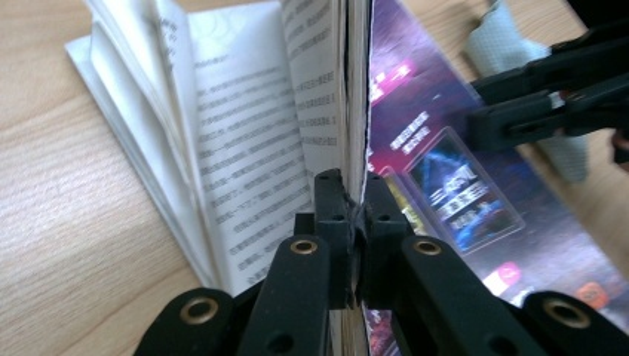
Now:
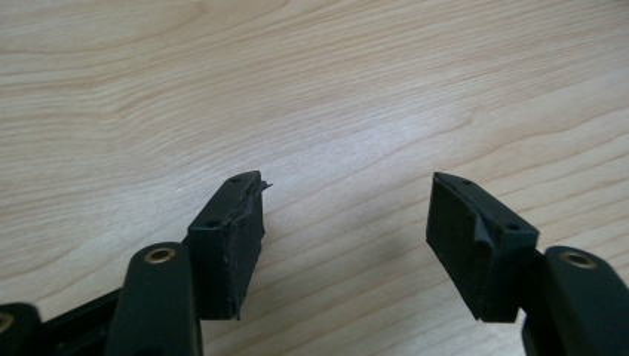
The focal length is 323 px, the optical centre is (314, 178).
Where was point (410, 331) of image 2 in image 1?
out of view
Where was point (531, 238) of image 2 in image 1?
on the gripper
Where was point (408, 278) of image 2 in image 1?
out of view
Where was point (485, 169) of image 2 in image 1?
hidden
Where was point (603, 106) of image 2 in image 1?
hidden
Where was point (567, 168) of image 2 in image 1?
hidden
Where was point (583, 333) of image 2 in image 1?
on the gripper
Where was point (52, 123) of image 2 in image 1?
out of view
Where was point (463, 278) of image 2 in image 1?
on the gripper
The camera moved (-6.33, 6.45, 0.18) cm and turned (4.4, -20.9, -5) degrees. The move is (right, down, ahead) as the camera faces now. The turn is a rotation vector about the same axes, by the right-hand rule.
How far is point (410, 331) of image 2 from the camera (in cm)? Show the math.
Match in image 1: out of view, so can't triangulate
Depth ≈ 10.5 cm
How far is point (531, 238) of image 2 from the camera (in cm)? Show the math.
Match in image 1: it moves with the camera, so can't triangulate
Depth ≈ 6.0 cm
